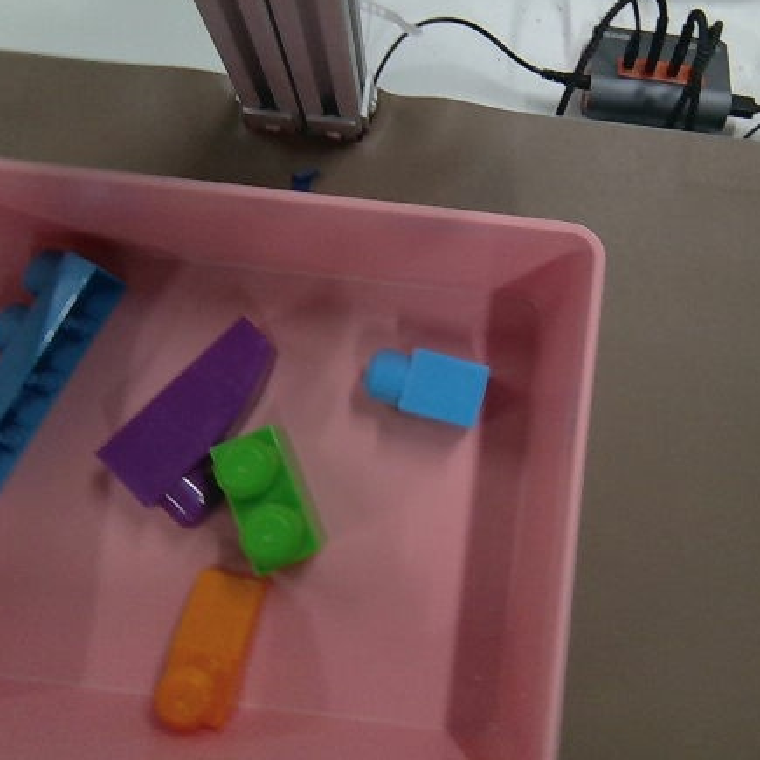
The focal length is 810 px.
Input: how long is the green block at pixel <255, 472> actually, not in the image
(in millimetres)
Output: 64 mm
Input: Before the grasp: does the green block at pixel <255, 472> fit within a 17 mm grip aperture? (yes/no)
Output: no
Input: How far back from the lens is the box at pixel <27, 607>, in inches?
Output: 16 in
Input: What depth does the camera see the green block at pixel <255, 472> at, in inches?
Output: 14 in
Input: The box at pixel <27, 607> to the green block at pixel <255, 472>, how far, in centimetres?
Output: 14 cm
